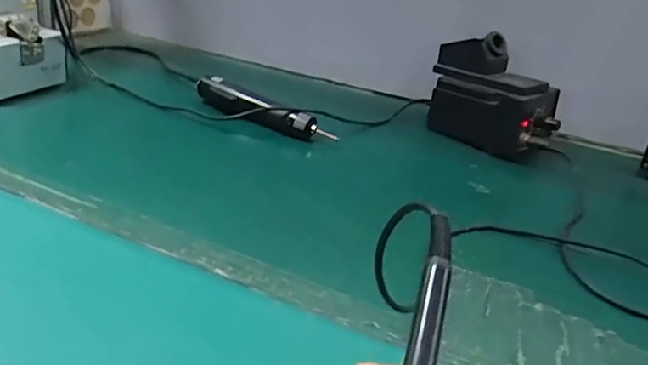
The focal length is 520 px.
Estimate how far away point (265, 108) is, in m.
0.73
